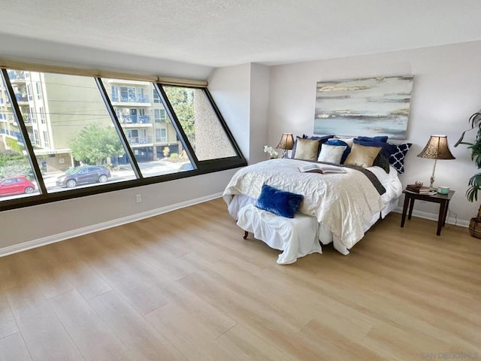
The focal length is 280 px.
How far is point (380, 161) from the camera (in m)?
3.701
